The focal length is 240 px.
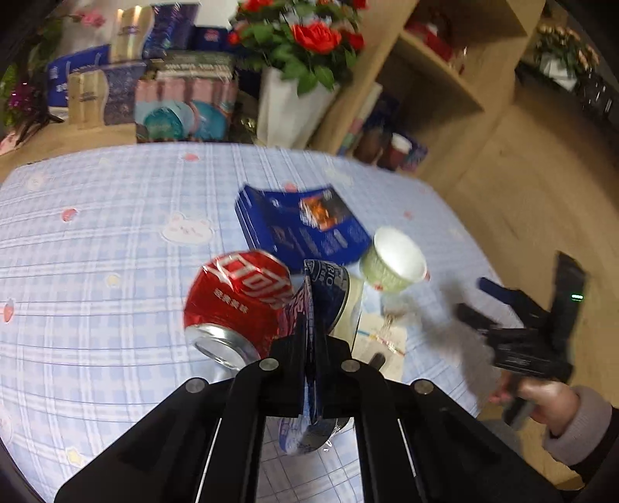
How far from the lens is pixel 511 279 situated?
555 mm

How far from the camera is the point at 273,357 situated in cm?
8.0

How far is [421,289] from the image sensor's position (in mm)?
347

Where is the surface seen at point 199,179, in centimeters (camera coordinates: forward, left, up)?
(32.3, 16.5, 11.8)

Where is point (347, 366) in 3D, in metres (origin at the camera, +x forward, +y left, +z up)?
(0.071, -0.013, -0.036)

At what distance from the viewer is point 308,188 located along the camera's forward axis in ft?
1.328

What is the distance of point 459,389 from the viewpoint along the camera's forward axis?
25.1cm

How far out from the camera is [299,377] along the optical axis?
0.069 m

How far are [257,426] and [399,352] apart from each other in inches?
9.55

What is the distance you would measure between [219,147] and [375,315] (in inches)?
15.46

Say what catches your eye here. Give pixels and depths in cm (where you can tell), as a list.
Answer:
- checked tablecloth (116,239): 21.2 cm
- crushed red cola can (240,302): 18.4 cm
- crumpled blue snack wrapper (327,293)

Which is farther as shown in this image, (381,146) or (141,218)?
(381,146)

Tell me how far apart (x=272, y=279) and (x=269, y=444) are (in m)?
0.148

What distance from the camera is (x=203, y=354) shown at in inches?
6.75

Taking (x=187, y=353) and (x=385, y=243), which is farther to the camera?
(x=385, y=243)

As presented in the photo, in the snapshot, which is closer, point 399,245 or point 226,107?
point 399,245

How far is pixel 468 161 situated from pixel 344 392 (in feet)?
2.884

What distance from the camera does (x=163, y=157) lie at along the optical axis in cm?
32.5
